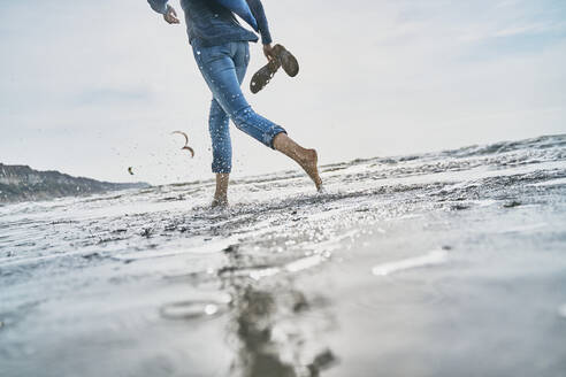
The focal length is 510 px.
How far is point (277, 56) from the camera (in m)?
3.030
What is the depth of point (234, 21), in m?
2.870
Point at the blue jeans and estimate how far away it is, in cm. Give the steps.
Position in the image: (230, 100)
Opposite edges: (220, 45), (230, 170)
Apparent size = sqrt((230 - 220)**2 + (170 - 45)**2) = 125 px
Real size ~ 69.0 cm
Depth = focal length * real size / apparent size = 510 * 69.0 / 125 = 281.5 cm
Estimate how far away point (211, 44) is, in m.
2.770
